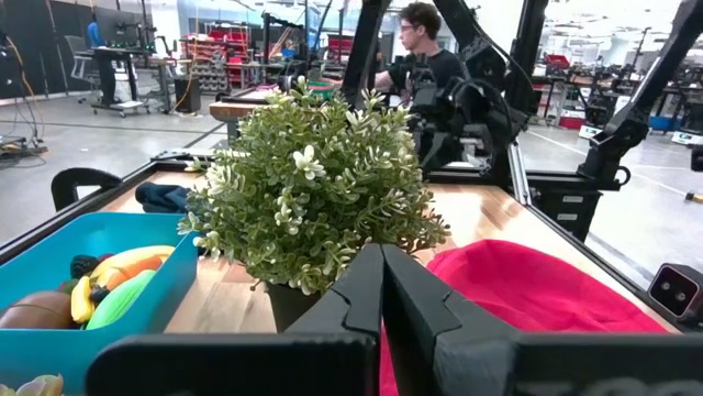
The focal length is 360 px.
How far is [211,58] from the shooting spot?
4.575 metres

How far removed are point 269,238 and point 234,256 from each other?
0.028 m

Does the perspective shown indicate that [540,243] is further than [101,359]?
Yes

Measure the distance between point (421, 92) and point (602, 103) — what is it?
4331mm

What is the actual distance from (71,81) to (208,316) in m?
5.889

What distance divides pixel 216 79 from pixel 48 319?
16.317 feet

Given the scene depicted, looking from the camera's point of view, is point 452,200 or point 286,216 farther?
point 452,200

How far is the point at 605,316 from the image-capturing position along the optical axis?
1.185ft

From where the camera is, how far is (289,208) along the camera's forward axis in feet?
0.713

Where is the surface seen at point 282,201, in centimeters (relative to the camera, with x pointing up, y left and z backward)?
(0.0, 4.3, -21.7)

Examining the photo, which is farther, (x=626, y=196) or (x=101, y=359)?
(x=626, y=196)

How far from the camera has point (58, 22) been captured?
168.42 inches

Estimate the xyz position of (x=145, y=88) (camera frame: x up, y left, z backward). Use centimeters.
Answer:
(161.6, 299.6, -507.0)

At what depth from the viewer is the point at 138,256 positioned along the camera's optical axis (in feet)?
1.200

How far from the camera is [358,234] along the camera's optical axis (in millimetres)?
221

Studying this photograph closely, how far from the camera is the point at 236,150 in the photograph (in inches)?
9.66

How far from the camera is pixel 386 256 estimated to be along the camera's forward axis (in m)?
0.095

